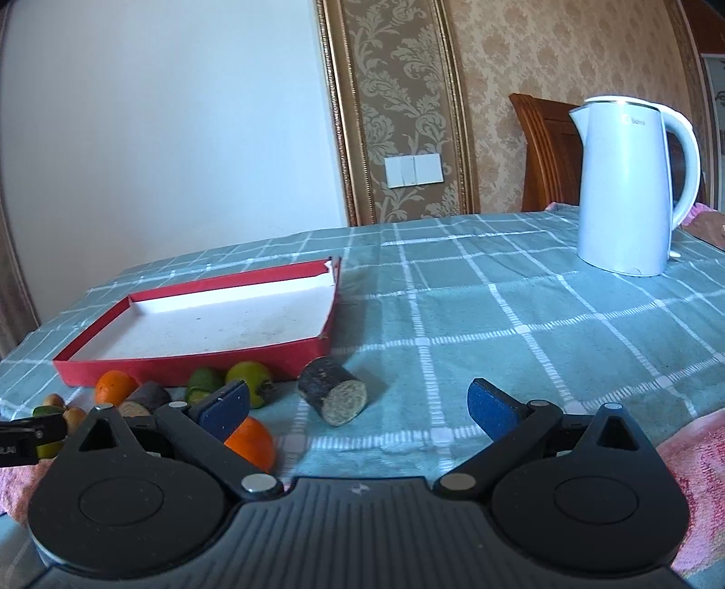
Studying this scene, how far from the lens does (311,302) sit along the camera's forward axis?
37.3cm

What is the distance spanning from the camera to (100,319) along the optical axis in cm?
34.6

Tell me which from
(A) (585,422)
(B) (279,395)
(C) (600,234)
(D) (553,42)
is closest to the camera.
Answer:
(A) (585,422)

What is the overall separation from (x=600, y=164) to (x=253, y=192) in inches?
33.94

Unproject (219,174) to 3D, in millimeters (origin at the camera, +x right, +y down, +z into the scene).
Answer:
(-403, -367, 870)

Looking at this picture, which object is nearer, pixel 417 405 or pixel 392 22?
pixel 417 405

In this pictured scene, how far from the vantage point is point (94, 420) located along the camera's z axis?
6.5 centimetres

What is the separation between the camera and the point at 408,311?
33.1cm

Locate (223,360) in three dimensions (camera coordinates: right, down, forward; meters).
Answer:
(-0.101, 0.044, 0.235)

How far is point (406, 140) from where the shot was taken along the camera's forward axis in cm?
87.7

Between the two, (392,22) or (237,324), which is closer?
(237,324)

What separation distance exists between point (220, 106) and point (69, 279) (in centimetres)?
77.2

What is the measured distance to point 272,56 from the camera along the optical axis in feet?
2.524

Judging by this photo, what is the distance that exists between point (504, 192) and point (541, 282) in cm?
84.1

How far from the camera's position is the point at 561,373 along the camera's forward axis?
8.16 inches

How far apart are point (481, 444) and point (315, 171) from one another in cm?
91.3

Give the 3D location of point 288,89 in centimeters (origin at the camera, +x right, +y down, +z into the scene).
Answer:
(-20.4, -61.2, 82.3)

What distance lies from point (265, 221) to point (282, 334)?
712 millimetres

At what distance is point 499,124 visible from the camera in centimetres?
96.3

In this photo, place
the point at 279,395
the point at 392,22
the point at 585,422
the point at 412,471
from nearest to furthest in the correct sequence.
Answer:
the point at 585,422, the point at 412,471, the point at 279,395, the point at 392,22

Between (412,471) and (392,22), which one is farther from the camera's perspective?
(392,22)

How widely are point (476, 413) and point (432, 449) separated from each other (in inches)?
2.57

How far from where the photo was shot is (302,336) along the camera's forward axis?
310 millimetres
